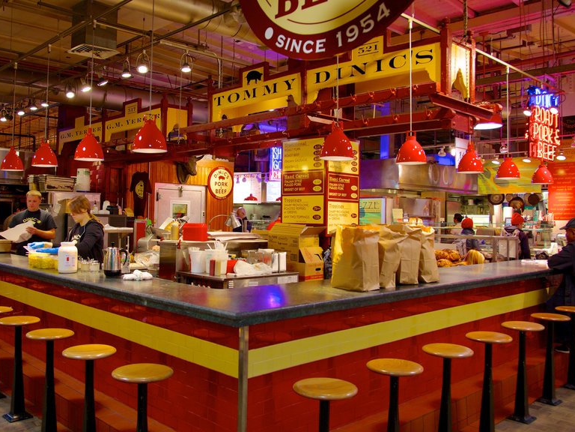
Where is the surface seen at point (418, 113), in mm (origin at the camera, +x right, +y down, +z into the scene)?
(1427, -1113, 5874)

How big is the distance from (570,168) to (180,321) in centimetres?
1177

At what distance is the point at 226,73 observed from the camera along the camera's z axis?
39.3ft

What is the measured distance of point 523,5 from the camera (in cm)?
790

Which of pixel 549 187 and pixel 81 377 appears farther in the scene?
pixel 549 187

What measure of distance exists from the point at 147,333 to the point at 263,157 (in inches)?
566

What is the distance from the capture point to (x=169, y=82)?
501 inches

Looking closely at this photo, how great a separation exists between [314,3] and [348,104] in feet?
9.91

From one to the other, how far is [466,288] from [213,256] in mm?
2169

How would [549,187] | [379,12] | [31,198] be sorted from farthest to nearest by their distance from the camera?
[549,187], [31,198], [379,12]

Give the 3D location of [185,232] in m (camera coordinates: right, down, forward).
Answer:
(-0.99, 0.16, 5.12)

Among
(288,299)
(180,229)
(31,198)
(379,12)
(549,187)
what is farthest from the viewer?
(549,187)

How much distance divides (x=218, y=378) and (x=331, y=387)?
0.71 m

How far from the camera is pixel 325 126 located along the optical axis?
21.1 feet

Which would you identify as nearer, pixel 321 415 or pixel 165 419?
pixel 321 415

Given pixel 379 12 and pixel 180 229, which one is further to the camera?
pixel 180 229

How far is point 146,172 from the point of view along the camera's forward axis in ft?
38.7

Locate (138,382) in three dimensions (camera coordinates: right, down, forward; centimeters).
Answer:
(-78, 87, 276)

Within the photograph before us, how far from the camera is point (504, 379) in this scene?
16.3 ft

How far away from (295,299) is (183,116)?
6723 millimetres

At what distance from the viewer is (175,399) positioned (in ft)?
11.1

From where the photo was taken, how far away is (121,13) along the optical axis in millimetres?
8452

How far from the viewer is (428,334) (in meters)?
4.38
